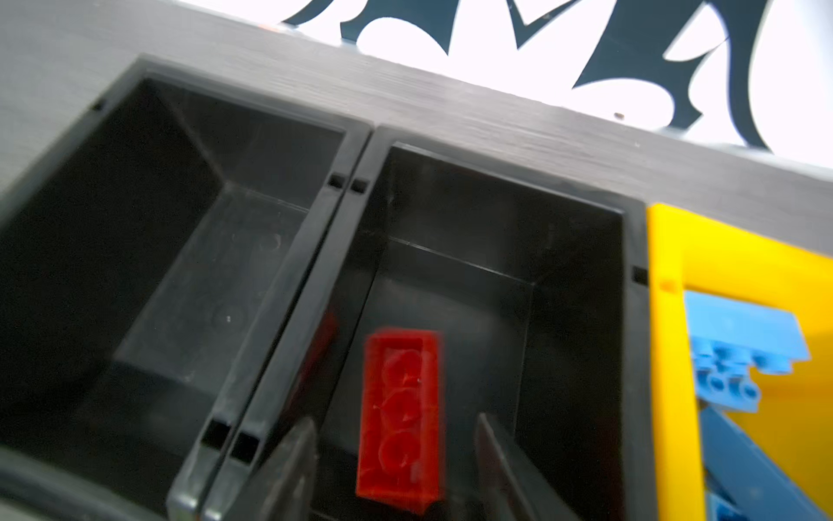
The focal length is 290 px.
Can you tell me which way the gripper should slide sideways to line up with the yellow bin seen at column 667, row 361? Right
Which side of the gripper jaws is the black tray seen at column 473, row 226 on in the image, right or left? Right
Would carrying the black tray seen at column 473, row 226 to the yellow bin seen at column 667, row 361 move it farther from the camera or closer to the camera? Closer
